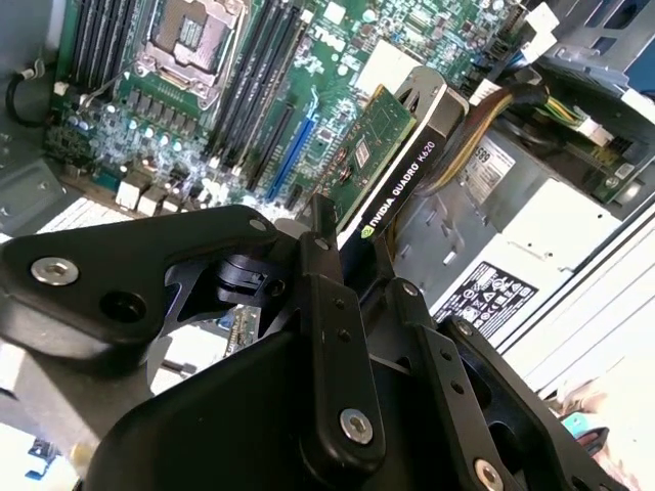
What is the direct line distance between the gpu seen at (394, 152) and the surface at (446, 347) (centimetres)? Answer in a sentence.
Taking depth into account, the gpu seen at (394, 152) and the surface at (446, 347) are 7 cm apart.
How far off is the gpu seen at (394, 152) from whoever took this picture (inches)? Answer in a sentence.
In camera coordinates, the gpu seen at (394, 152) has a depth of 6 in.
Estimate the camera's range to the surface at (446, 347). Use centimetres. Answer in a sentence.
Looking through the camera, the surface at (446, 347) is about 10 cm away.
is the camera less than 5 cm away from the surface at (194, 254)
no
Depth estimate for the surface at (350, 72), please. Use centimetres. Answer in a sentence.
The surface at (350, 72) lies at roughly 34 cm from the camera.
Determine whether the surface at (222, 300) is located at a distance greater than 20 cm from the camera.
no
